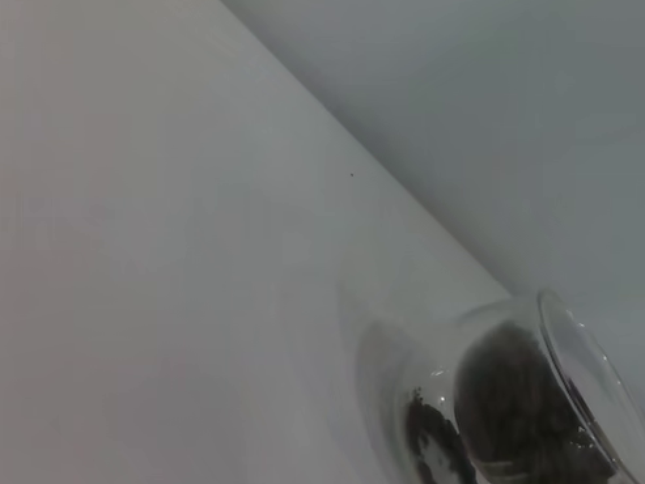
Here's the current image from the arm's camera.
<question>how far away is the surface at x=338, y=42 from the camera in this shot
Answer in millimeters. A rough figure will do. Leave out the unit.</question>
<answer>453</answer>
<question>Which is closest to the camera between the coffee beans at x=521, y=421 and the surface at x=631, y=75?</question>
<answer>coffee beans at x=521, y=421</answer>
<question>What's the straight distance from the surface at x=366, y=322 over to the coffee beans at x=521, y=421? Answer in millimeters. A rough figure will do. Leave out the unit.</question>
<answer>90</answer>
